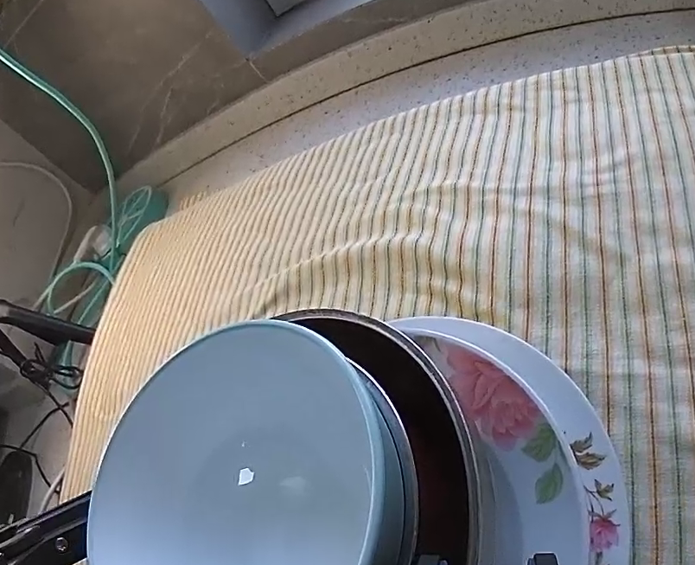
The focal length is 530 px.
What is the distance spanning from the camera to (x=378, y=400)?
12.7 centimetres

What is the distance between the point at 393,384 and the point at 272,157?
45.9cm

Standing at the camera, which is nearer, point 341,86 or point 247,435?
point 247,435

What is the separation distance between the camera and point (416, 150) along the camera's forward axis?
373 mm

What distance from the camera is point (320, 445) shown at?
135 millimetres

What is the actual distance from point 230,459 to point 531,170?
0.233 meters

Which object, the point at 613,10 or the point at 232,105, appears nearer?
the point at 613,10

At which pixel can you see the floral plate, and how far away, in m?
[518, 420], 0.171 m

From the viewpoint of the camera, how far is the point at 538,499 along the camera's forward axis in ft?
0.506

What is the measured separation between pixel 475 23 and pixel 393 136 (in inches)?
6.98

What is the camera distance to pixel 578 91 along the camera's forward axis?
0.328 m

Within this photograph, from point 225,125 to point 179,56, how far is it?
108mm

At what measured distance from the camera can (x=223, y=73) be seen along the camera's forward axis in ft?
1.901

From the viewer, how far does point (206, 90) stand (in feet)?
1.972

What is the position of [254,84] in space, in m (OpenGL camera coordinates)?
(-0.116, 0.232, -0.589)

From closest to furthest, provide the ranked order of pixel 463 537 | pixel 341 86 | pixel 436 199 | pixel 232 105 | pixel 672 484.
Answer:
1. pixel 463 537
2. pixel 672 484
3. pixel 436 199
4. pixel 341 86
5. pixel 232 105

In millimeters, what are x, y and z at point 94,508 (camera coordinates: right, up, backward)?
(-87, -65, -152)

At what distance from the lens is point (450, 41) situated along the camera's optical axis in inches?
19.42
